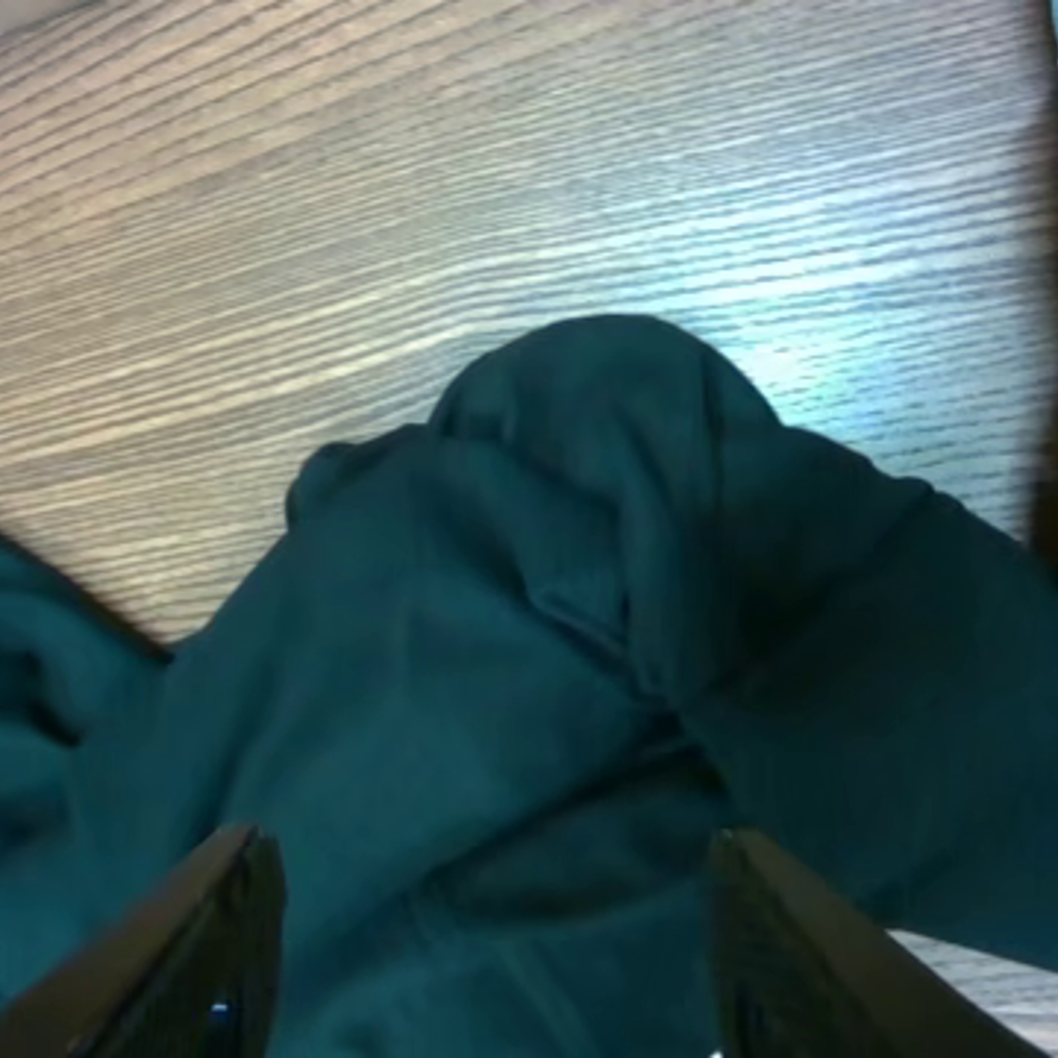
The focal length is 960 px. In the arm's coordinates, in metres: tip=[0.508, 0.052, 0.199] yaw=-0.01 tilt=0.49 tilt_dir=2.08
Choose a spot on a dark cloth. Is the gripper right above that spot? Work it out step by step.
Dark cloth: at (603, 633)
Going straight down, the gripper lands at: (648, 649)
Gap right in the image: about -0.013 m
Gap up in the image: about 0.004 m
Image right, in the arm's axes = (cos(yaw), sin(yaw)) = (cos(-0.01), sin(-0.01)) = (1.000, -0.010)
Image up, in the arm's axes = (-sin(yaw), cos(yaw)) = (0.010, 1.000)
Move = gap right * image right + gap up * image up = -0.013 * (1.000, -0.010) + 0.004 * (0.010, 1.000) = (-0.013, 0.004) m
Target = tip + move = (0.508, 0.052) + (-0.013, 0.004) = (0.495, 0.056) m
Length of the move = sqrt((-0.013)^2 + 0.004^2) = 0.014 m
Lined up (within 0.02 m)? 0.014 < 0.02, so yes
